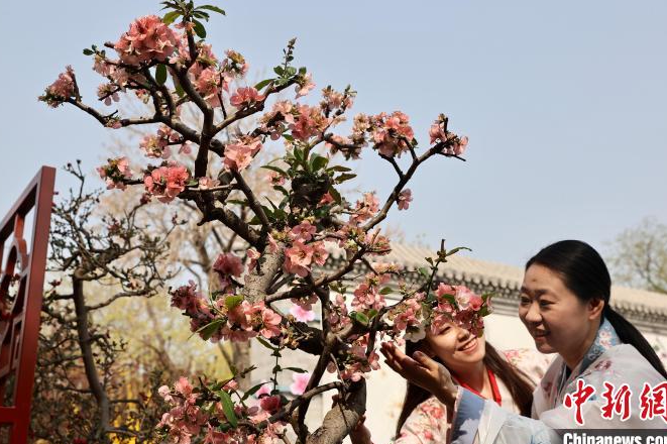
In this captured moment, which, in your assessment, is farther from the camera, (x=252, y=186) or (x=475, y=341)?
(x=252, y=186)

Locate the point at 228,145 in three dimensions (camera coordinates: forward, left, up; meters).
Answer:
(2.01, 0.28, 0.20)

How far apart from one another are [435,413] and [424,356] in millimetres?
1005

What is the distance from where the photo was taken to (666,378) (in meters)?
2.26

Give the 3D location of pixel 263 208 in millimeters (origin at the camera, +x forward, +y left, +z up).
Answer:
(2236, 207, 40)

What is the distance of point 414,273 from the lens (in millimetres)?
8434

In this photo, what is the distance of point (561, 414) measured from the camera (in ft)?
6.97

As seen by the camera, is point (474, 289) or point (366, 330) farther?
point (474, 289)

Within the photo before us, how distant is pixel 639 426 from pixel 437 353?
1089 mm

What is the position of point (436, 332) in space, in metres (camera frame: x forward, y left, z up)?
(2.11, -0.29, -0.31)

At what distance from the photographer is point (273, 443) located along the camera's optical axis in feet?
6.63

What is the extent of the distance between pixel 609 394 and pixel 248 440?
1027mm

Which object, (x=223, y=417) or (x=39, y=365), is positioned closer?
(x=223, y=417)

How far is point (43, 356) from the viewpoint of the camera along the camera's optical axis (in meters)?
6.47

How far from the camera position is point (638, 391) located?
84.2 inches

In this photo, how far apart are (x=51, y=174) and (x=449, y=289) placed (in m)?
1.92

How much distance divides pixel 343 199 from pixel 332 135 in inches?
8.3

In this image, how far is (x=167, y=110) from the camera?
7.18 ft

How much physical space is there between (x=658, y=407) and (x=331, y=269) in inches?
231

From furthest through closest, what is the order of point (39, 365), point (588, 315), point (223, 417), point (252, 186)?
point (252, 186) → point (39, 365) → point (588, 315) → point (223, 417)

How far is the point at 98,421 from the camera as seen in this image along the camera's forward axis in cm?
513

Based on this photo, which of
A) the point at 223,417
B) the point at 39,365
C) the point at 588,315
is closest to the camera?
the point at 223,417

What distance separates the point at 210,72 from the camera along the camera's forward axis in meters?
2.07
